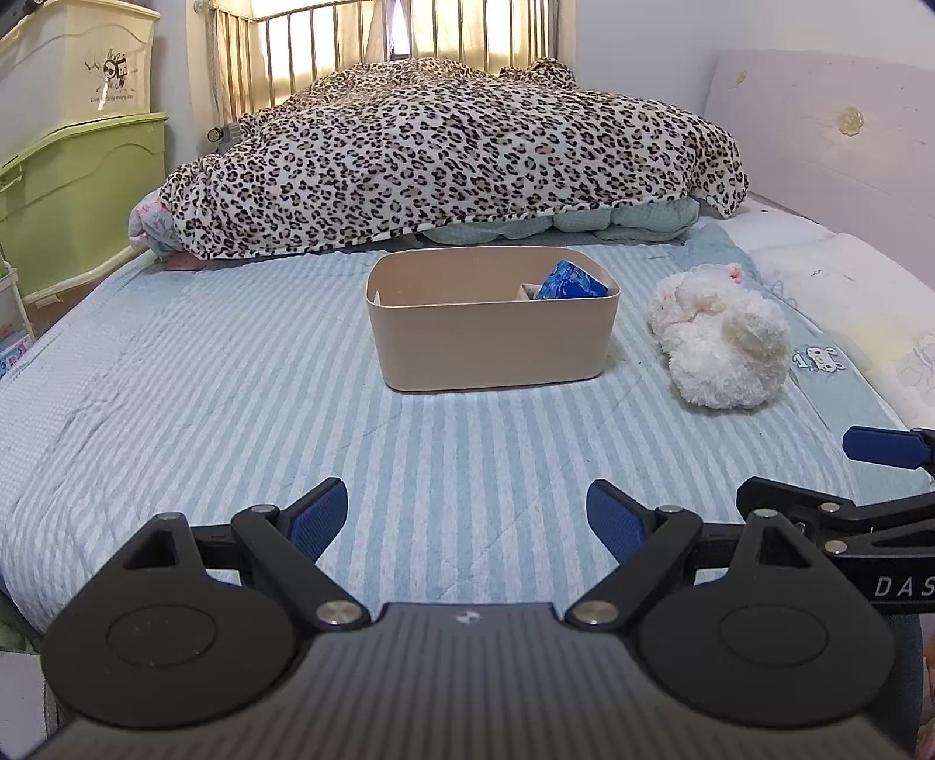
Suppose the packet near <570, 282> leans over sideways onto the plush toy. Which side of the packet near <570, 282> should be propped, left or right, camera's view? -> Right
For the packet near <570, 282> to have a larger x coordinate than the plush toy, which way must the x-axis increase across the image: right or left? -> Left
